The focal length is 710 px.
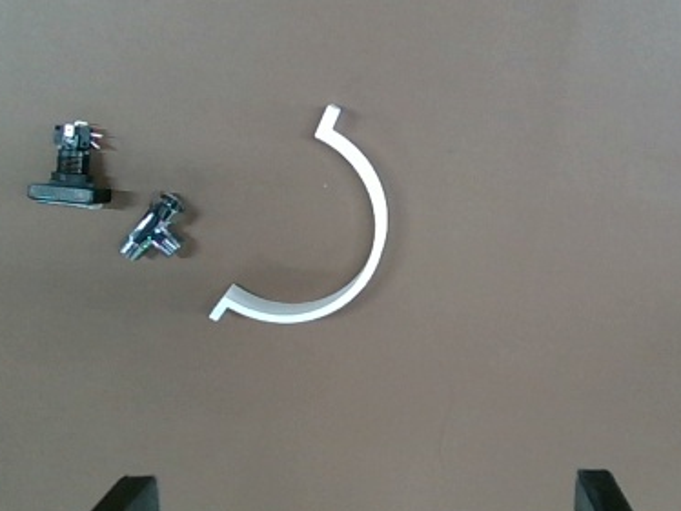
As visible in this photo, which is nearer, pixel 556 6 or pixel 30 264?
pixel 556 6

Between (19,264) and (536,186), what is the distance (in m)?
0.422

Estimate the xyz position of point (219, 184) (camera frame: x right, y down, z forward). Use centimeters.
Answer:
(-9.3, -5.6, 56.4)

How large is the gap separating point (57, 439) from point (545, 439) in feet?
1.379

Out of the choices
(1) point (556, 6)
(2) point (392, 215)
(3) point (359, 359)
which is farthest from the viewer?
(3) point (359, 359)

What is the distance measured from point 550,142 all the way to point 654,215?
0.329 feet

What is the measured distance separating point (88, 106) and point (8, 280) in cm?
16.4

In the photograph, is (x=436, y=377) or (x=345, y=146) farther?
(x=436, y=377)

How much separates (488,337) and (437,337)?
0.041 meters

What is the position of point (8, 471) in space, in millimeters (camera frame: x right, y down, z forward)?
(-290, 190, 661)

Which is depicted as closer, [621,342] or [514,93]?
[514,93]

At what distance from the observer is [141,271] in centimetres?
59.3

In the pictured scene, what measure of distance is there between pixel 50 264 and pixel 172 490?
0.222 metres

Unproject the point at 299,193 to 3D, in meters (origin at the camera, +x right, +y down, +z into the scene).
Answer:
(-0.031, -0.049, 0.557)

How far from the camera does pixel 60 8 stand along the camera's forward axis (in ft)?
1.781

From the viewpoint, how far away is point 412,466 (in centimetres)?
60.9

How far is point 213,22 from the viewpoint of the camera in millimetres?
531

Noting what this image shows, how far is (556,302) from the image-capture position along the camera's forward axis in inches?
21.81

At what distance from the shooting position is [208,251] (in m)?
0.580

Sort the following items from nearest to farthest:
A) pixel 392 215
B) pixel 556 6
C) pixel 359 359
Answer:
pixel 556 6 < pixel 392 215 < pixel 359 359

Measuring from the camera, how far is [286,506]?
63.5 centimetres

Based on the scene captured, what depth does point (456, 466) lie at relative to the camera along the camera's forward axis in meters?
0.604

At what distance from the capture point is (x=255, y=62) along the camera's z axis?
53.5 centimetres
